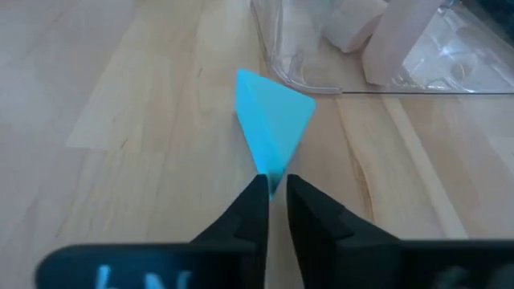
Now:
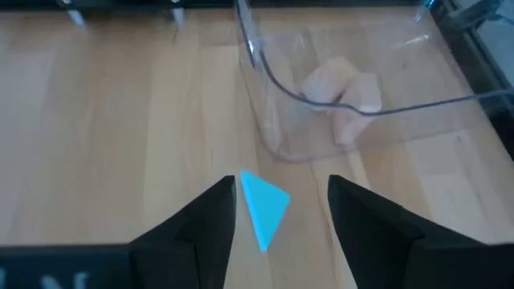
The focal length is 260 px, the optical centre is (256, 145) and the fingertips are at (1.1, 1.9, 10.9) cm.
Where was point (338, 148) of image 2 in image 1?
[370, 89]
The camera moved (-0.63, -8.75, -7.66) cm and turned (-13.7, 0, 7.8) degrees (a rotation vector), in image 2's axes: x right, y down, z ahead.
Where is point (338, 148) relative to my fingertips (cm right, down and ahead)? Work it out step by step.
Match in image 1: (370, 89)
Lens distortion: small
Corrected for the turn = (370, 89) rotated by (13.7, 0, -7.8) degrees = (367, 2)
Disparity in y = 2 - 148 = -146 px
Pixels from centre = 2 - 145 = -143 px
Depth = (focal length * move down - pixels from centre * move ahead) / disparity = (260 * (-8.75) - (-143) * (-7.66)) / (-146) = (-2275 - 1095.38) / (-146) = -3370.38 / (-146) = 23.1 cm
Right of the camera = (x - centre x) * depth / focal length = (338 - 256) * 23.1 / 260 = 7.3 cm
Down from the camera = (y - centre y) * depth / focal length = (148 - 145) * 23.1 / 260 = 0.3 cm
Offset = (right, down, depth) - fingertips = (7.3, 0.3, 23.1) - (1.1, 1.9, 10.9) = (6.2, -1.6, 12.2) cm
Would closing now pinch that exact spot? no
